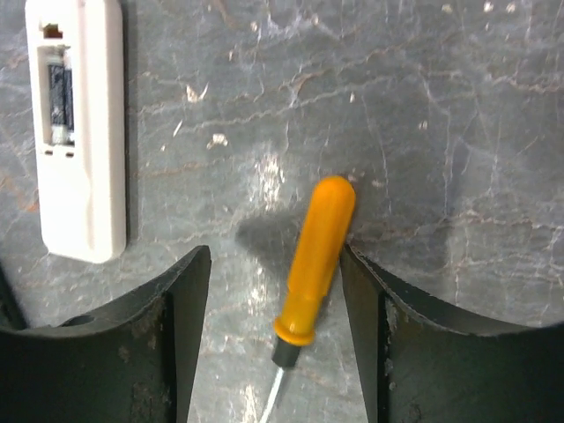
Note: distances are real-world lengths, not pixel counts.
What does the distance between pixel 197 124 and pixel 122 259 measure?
0.089 m

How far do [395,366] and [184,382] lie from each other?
67mm

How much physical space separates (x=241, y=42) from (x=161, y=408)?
0.141m

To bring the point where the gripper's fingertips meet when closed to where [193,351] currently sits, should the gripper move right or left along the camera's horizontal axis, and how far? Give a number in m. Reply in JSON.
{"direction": "left", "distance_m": 0.028}

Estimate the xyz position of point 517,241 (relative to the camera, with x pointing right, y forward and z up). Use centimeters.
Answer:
(9.2, 13.2, -1.1)

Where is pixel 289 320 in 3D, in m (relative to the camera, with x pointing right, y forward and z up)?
(0.004, 0.151, -0.047)

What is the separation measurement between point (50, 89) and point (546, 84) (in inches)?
8.30

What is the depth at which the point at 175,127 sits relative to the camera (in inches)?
6.62

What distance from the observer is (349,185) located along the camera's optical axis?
0.467ft

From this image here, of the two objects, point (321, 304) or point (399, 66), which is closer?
point (399, 66)

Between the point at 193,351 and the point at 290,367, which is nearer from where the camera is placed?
the point at 193,351

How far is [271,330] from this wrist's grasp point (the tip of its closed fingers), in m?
0.047

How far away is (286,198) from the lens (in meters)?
0.157

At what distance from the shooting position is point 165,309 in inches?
3.55

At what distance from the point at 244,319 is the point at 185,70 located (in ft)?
0.409

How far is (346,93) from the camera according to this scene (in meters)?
0.142

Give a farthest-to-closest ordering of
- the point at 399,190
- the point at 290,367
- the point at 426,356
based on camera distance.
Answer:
the point at 290,367, the point at 399,190, the point at 426,356

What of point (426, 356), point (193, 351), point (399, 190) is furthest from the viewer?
point (399, 190)

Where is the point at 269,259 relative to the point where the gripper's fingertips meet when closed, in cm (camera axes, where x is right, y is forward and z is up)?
(-0.3, 1.6, -0.4)

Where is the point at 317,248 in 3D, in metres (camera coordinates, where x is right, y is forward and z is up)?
(0.015, 0.141, -0.015)

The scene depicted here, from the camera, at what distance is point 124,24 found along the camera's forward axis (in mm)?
167

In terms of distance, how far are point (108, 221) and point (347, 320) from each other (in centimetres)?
12.6

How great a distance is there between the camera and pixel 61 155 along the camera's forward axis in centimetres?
16.7

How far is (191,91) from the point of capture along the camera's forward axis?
16.2cm

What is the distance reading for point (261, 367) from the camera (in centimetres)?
17.7

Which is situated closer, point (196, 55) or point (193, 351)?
point (193, 351)

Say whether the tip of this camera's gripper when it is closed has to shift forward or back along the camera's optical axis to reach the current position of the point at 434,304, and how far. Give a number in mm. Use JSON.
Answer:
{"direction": "back", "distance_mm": 55}
